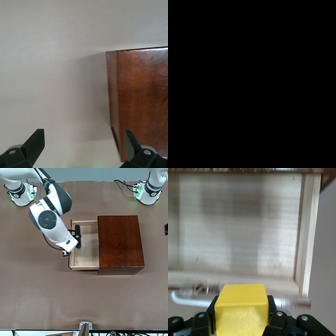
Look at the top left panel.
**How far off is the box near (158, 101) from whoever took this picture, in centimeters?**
37.0 centimeters

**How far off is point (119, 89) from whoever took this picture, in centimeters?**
36.7 centimeters

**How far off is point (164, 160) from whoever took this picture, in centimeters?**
9.7 centimeters

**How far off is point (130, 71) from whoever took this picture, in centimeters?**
35.5 centimeters

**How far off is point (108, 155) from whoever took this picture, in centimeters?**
65.7 centimeters

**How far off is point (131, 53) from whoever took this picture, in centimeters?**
34.5 centimeters

